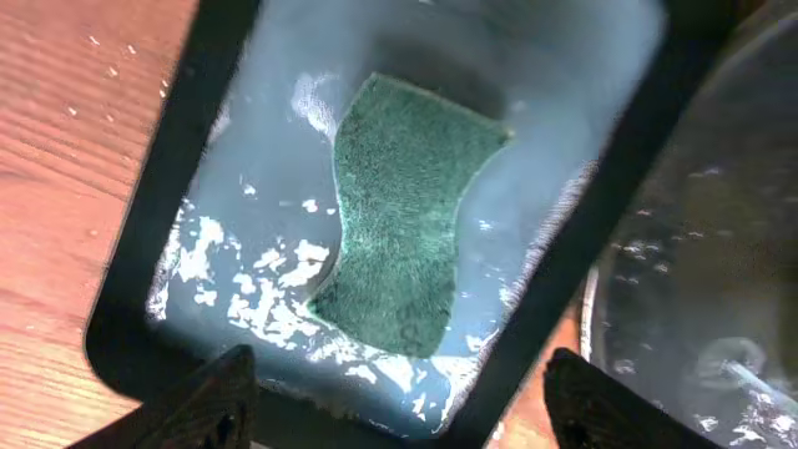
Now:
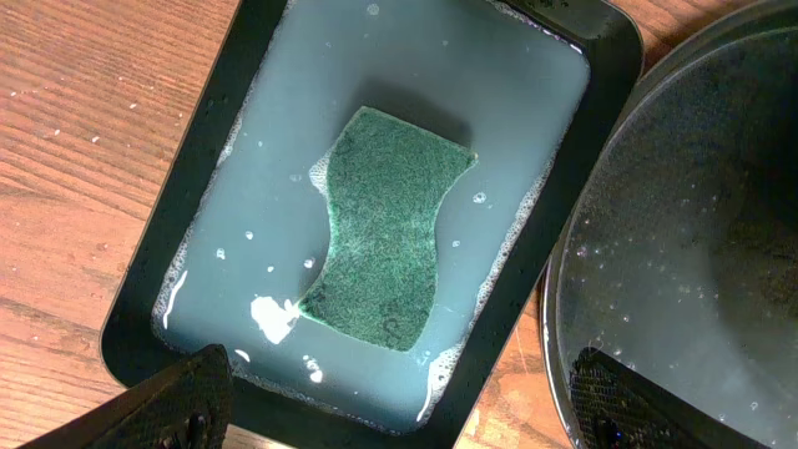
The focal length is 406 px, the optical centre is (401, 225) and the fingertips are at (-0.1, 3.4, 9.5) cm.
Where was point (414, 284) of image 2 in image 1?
[432, 283]
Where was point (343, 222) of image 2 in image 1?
[353, 214]
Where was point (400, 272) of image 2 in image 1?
[418, 271]
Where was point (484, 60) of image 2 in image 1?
[526, 10]
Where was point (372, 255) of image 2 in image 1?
[386, 253]
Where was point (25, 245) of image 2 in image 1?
[10, 230]
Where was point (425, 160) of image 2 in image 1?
[449, 140]
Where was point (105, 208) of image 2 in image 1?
[90, 191]
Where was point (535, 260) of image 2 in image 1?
[578, 260]
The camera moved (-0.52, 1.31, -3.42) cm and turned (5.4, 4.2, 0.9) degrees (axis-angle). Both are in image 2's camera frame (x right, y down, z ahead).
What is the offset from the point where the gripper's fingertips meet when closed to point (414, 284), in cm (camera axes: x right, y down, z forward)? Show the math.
Match in image 1: (432, 283)
Lens distortion: small
Without the rotation = (432, 283) rotated by (-5.4, -4.2, -0.9) degrees = (404, 322)
Shift in y = 322 − 284 = 38 px
Pixels from centre = 322 − 225 = 97 px
Depth = (focal length × move down − pixels from centre × move ahead) ÷ shift = (406 × 1.31 − 97 × (-3.42)) ÷ 38 = (531.86 − (-331.74)) ÷ 38 = 863.6 ÷ 38 = 22.7 cm
Right of the camera = (x − centre x) × depth ÷ focal length = (414 − 401) × 22.7 ÷ 406 = 0.7 cm
Down from the camera = (y − centre y) × depth ÷ focal length = (284 − 225) × 22.7 ÷ 406 = 3.3 cm
Offset = (right, down, depth) − fingertips = (0.7, 3.3, 22.7) − (-0.1, 3.4, 9.5) = (0.8, -0.1, 13.2) cm
Between the fingers? no
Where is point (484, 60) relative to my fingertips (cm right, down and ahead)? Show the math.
Match in image 1: (526, 10)
Lens distortion: small
Without the rotation = (526, 10) rotated by (-5.4, -4.2, -0.9) degrees = (487, 59)
Shift in x = 487 − 484 = 3 px, too small to triangulate
Depth ≈ 22.8 cm
Right of the camera = (x − centre x) × depth ÷ focal length = (484 − 401) × 22.8 ÷ 406 = 4.7 cm
Down from the camera = (y − centre y) × depth ÷ focal length = (60 − 225) × 22.8 ÷ 406 = -9.3 cm
Offset = (right, down, depth) − fingertips = (4.7, -9.3, 22.8) − (-0.1, 3.4, 9.5) = (4.8, -12.7, 13.3) cm
Between the fingers? no
